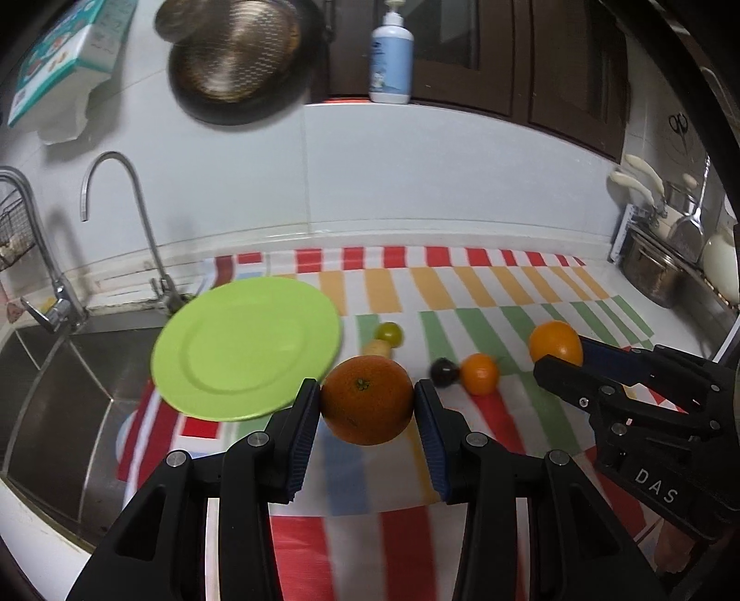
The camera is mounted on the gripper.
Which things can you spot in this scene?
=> Plate, fruits, striped cloth, sink, faucets, pan, pump bottle, utensils, gripper
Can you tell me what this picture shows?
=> A black gripper holds an orange fruit over a kitchen counter with a colorful striped cloth, next to a metal sink.
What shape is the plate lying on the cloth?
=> The plate is round.
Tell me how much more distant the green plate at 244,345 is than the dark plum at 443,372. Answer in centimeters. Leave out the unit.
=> 4.7
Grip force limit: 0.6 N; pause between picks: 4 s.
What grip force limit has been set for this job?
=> The grip force limit is 0.6 N.
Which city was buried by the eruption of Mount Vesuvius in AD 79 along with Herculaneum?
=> Pompeii was buried by that eruption.
